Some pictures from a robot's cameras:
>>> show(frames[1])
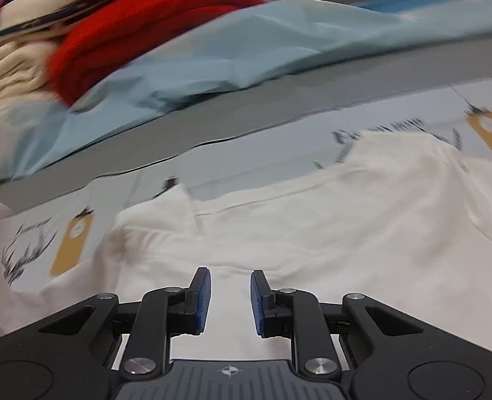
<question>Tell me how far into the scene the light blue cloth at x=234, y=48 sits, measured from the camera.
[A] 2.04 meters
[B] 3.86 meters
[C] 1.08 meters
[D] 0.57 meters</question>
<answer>D</answer>
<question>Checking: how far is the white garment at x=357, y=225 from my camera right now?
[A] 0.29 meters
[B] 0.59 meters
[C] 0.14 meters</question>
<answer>A</answer>
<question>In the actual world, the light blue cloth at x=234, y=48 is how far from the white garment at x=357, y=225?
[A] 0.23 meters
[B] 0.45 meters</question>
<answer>B</answer>
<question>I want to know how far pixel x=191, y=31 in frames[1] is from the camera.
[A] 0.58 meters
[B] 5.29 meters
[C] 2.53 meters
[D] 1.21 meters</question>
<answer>A</answer>
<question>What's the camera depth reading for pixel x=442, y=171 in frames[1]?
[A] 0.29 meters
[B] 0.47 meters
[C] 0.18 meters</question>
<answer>A</answer>
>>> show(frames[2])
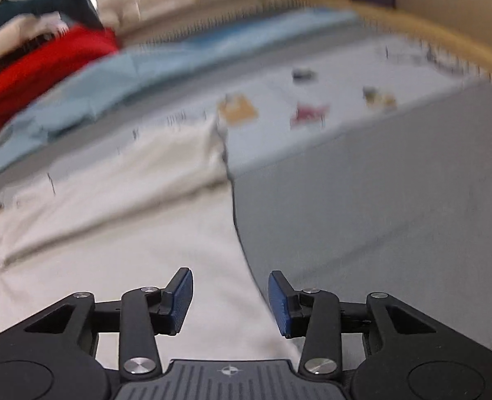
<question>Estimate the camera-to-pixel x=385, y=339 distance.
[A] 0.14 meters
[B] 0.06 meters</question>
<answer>B</answer>
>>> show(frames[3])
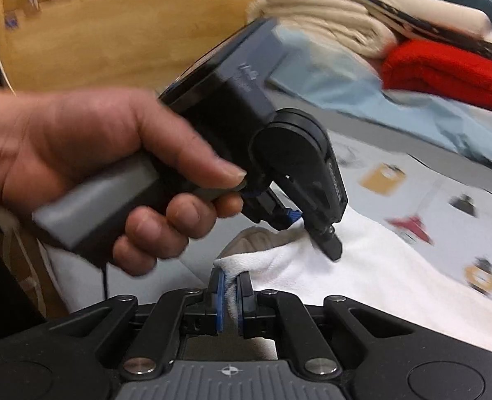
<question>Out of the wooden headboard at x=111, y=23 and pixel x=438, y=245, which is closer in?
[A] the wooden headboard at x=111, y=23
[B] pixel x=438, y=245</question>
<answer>B</answer>
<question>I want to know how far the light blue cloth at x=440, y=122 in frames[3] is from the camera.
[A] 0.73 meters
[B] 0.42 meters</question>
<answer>A</answer>
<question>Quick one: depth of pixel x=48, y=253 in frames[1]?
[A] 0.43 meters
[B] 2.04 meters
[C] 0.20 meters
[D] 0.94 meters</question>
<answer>A</answer>
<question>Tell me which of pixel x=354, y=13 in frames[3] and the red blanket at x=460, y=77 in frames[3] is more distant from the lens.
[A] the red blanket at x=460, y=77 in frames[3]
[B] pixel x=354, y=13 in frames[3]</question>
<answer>B</answer>
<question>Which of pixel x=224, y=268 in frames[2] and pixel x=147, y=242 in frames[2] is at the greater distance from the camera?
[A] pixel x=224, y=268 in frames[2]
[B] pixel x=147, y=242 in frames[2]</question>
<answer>B</answer>
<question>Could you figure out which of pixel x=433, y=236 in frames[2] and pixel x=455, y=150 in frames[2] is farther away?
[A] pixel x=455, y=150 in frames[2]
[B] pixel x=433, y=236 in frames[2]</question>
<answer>A</answer>
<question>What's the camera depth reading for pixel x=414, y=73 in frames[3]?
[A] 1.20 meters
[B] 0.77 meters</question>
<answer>B</answer>
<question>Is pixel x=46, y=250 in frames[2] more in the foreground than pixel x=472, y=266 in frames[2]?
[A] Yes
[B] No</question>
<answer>B</answer>
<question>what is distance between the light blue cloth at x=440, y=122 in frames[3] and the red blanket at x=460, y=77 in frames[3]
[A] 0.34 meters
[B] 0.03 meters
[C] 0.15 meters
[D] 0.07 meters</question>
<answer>C</answer>
